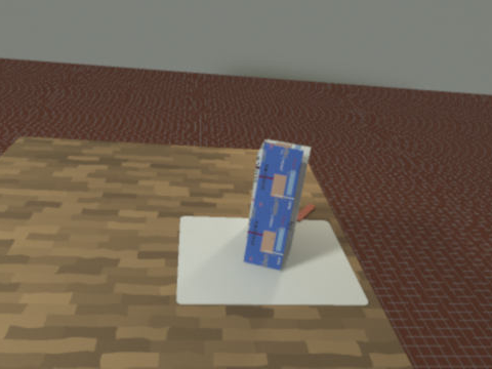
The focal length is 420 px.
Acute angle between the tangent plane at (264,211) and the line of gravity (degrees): 19°
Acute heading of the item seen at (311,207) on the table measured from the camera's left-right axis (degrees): 57°
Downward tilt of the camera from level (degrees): 28°
